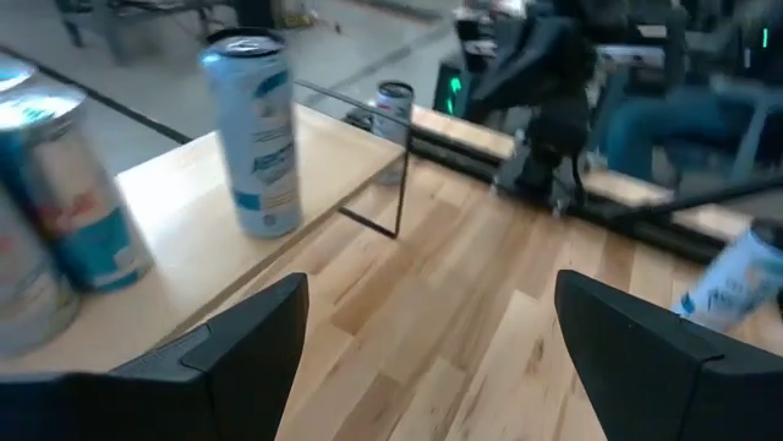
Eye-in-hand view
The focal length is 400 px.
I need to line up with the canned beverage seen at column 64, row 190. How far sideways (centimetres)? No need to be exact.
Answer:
Left by 20 centimetres.
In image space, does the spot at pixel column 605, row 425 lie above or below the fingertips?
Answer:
Below.
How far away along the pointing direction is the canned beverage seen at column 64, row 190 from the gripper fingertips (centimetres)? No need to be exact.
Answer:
12 centimetres.
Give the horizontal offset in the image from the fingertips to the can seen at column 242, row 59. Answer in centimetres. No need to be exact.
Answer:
Left by 11 centimetres.
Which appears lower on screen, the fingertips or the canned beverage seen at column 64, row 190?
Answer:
The fingertips.
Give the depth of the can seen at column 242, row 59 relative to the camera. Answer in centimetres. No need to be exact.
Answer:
25 centimetres.
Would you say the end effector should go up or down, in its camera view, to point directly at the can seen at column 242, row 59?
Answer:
Up.
